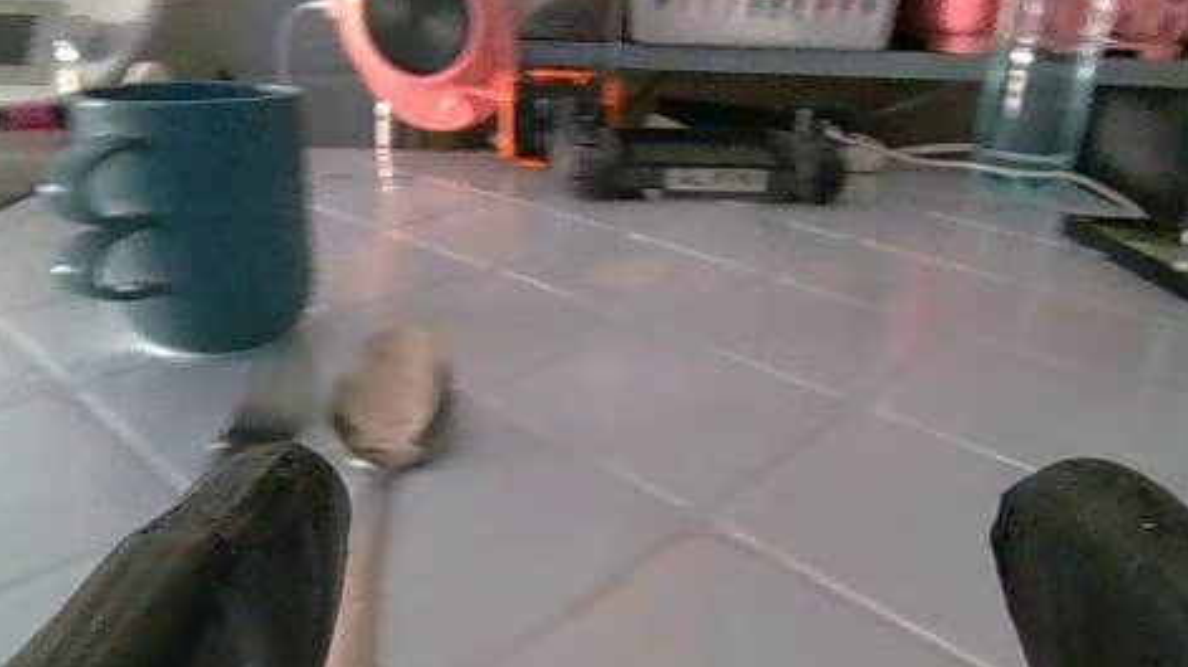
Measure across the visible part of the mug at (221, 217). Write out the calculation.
Physical size ≈ 8.3 cm
Endpoints: (64, 217), (308, 217)
Apparent size = 308 - 64 = 244 px
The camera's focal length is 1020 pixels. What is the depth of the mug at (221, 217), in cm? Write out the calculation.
Distance from the camera = focal length * physical size / apparent size = 1020 * 8.3 / 244 = 34.7 cm
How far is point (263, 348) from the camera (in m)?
0.399
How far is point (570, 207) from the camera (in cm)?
67.1
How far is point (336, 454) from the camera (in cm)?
31.5
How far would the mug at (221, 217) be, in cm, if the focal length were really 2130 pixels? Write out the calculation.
Distance from the camera = focal length * physical size / apparent size = 2130 * 8.3 / 244 = 72.5 cm
